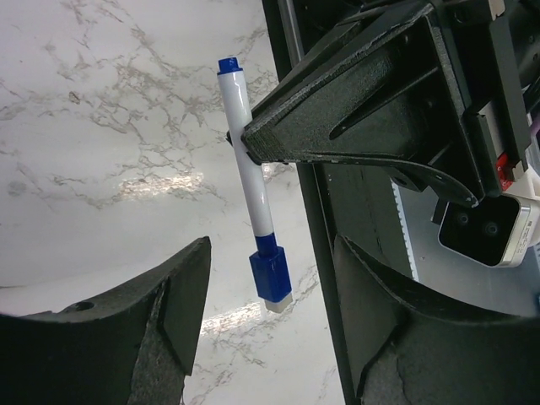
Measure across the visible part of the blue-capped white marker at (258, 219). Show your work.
True span ≈ 11.0 cm
Edges: (223, 59), (279, 312)
Span in the image = √((279 - 223)² + (312 - 59)²) = 259 px
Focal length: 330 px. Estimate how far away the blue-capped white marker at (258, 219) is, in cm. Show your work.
Depth = focal length · true span / span in the image = 330 · 11.0 / 259 = 14.0 cm
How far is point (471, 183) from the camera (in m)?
0.157
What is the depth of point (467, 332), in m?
0.047
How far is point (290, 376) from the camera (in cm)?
36.5
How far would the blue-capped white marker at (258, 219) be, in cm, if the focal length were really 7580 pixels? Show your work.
Depth = focal length · true span / span in the image = 7580 · 11.0 / 259 = 321.9 cm
